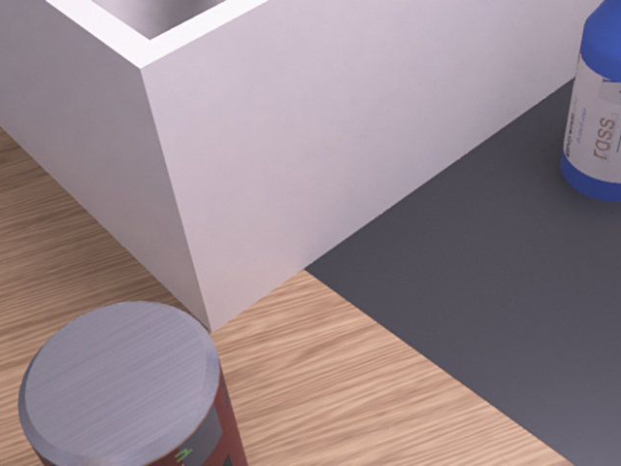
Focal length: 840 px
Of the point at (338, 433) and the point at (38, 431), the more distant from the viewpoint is the point at (338, 433).
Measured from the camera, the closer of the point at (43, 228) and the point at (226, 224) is the point at (226, 224).
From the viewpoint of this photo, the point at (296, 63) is 38.6 centimeters away.
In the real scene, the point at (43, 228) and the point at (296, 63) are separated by 22.0 centimeters, point to point.
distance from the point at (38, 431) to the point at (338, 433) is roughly 15.9 centimeters
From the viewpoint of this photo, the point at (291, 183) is 42.9 centimeters away.
